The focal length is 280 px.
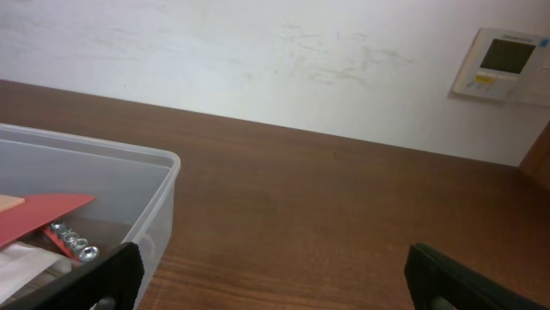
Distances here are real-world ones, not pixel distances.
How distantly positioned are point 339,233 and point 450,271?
299 millimetres

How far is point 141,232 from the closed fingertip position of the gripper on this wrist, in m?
0.13

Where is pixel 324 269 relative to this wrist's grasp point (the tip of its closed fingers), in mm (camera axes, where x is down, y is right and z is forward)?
(92, 58, 212)

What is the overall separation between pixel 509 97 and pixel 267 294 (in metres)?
0.63

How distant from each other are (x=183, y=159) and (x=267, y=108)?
24.5cm

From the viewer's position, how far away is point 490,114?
60.0 centimetres

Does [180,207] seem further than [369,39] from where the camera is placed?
No

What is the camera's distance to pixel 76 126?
1.618ft

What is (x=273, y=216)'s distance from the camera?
0.37 metres

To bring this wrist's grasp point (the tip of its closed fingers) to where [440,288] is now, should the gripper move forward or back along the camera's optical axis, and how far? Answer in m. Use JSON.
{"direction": "back", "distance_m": 0.018}

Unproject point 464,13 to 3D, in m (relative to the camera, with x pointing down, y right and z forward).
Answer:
(-0.263, 0.360, 0.518)

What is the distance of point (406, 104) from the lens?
604 millimetres

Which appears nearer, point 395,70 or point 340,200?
point 340,200

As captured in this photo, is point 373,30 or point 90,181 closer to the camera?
point 90,181

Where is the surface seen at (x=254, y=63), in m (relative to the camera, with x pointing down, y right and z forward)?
(-0.190, -0.037, 0.585)

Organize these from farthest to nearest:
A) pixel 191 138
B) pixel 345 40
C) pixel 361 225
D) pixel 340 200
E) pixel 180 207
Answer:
pixel 345 40
pixel 191 138
pixel 340 200
pixel 361 225
pixel 180 207

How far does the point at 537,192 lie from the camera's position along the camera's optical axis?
0.56 metres

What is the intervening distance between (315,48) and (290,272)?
0.44 m

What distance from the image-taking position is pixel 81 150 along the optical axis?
274 mm

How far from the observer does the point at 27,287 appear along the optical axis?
0.694 ft

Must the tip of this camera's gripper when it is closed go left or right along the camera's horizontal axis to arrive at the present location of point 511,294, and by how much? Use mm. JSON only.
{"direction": "right", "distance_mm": 52}

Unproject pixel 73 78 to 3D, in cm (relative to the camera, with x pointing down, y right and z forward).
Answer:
(-16.7, -44.3, 61.5)

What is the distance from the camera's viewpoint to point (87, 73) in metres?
0.61

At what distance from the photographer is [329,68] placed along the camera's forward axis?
581mm

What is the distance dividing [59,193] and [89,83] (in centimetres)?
42.3

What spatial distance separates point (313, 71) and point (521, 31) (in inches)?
15.41

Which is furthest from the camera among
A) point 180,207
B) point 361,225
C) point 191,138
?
point 191,138
